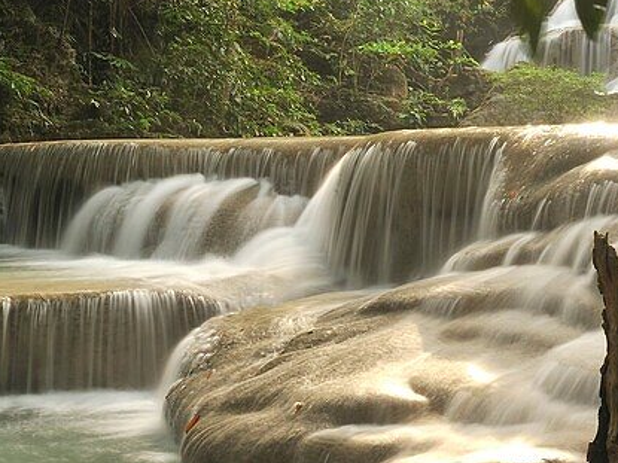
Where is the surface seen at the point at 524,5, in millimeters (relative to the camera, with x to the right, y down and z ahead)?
(316, -330, 1900)

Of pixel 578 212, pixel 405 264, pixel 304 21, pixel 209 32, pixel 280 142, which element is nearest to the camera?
pixel 578 212

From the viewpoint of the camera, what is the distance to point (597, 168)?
33.5 ft

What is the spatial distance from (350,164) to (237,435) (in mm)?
6246

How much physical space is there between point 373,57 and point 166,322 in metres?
17.2

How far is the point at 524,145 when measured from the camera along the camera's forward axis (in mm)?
11399

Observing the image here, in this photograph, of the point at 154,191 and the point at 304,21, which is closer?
the point at 154,191

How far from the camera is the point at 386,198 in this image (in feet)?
40.6

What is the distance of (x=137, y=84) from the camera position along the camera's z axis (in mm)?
22953

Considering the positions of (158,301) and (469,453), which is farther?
(158,301)

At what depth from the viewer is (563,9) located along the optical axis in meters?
28.4

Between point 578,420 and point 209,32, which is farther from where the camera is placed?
point 209,32

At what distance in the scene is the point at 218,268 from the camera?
13.1 m

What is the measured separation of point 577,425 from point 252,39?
1985cm

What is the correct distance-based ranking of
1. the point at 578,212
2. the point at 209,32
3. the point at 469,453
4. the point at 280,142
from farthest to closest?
the point at 209,32 → the point at 280,142 → the point at 578,212 → the point at 469,453

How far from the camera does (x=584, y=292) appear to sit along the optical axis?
8.55 meters

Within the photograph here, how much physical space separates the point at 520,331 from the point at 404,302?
110cm

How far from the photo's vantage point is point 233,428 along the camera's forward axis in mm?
7463

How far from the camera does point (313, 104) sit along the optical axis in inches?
1022

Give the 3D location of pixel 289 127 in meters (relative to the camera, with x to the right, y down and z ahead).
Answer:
(-0.38, -1.95, 24.01)

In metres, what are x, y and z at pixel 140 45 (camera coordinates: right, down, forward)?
(-3.16, -3.47, 23.74)

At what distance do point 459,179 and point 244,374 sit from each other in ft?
13.2

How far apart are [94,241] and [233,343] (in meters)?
6.29
